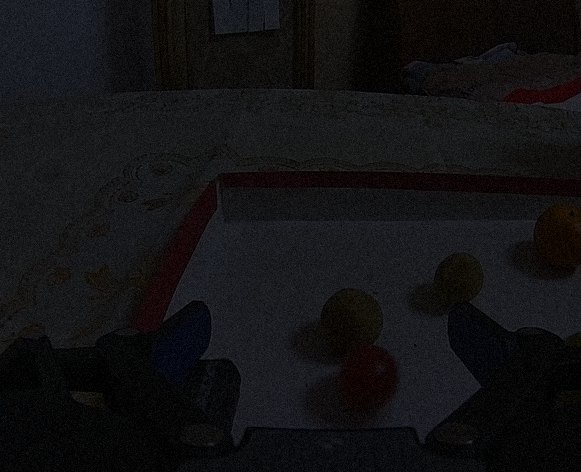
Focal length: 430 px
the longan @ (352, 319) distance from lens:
184mm
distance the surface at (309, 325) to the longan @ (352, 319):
35mm
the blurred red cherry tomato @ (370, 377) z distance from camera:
156mm
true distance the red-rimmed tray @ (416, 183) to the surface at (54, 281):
242mm
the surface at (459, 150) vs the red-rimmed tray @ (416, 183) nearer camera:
the red-rimmed tray @ (416, 183)
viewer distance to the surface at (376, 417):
167mm
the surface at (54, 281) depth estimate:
241mm
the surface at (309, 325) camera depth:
213mm
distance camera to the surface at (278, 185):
280mm
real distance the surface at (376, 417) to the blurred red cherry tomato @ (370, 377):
25mm
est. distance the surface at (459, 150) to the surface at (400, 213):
168mm
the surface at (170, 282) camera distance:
203mm
